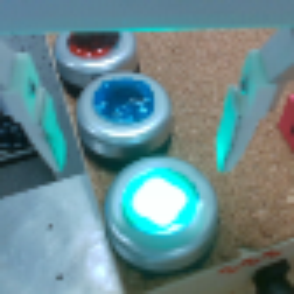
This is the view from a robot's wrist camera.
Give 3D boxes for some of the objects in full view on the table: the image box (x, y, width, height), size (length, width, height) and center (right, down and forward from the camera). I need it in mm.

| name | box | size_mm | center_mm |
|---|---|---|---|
| round silver push light | [105, 158, 112, 115] | [65, 64, 38] | [8, 43, 224] |
| round silver push light | [77, 74, 95, 87] | [63, 59, 44] | [-15, -18, 266] |

